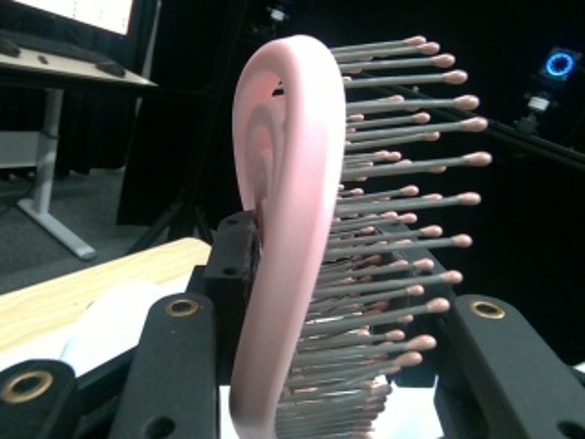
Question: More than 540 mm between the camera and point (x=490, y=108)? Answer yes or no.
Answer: yes

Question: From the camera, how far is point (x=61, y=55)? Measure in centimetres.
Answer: 129.4

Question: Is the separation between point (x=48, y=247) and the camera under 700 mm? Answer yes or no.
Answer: no

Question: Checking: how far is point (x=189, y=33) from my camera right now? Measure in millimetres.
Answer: 1463

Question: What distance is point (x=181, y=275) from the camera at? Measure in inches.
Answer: 22.8

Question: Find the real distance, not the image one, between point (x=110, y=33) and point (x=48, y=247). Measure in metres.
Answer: 0.896

